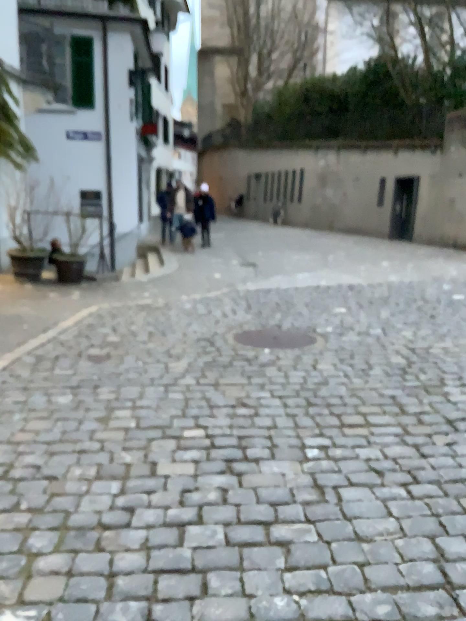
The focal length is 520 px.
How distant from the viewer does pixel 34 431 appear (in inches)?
111

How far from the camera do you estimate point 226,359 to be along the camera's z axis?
4129mm

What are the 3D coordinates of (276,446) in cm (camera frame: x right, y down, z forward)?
(23, 74, 271)

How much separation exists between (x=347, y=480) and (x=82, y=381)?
202 centimetres

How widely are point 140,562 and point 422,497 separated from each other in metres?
1.20

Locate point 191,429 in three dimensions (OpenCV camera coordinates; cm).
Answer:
(-22, 70, 289)

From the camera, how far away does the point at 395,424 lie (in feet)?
9.63

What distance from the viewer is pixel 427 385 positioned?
11.6 feet

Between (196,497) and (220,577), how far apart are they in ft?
1.58

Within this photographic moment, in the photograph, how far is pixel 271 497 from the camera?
2.24 m

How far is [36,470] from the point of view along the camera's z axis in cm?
244

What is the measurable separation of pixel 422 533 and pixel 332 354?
2360mm

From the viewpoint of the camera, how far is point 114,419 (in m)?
3.00

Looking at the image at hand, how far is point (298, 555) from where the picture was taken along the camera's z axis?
188cm

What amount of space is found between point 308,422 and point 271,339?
5.80 ft

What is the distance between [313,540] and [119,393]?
5.91 feet

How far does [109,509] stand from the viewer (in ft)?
7.02

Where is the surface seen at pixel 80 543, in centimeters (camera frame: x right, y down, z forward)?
(-56, 89, 193)
